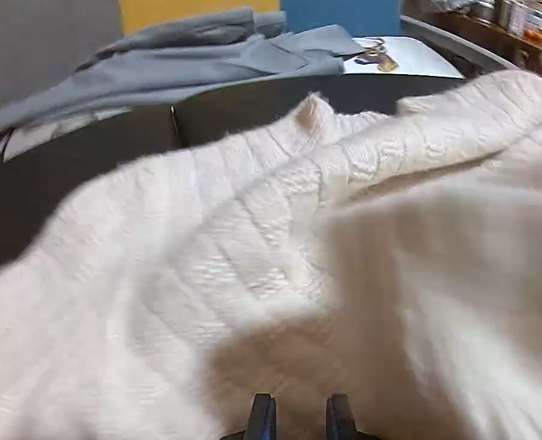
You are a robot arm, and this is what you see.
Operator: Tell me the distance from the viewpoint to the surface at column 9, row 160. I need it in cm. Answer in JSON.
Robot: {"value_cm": 37.6}
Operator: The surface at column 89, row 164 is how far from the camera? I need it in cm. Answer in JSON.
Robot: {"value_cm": 33.4}
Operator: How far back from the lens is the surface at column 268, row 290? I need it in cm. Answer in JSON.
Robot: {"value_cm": 16.4}
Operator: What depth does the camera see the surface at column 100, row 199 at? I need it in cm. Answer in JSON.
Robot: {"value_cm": 25.4}
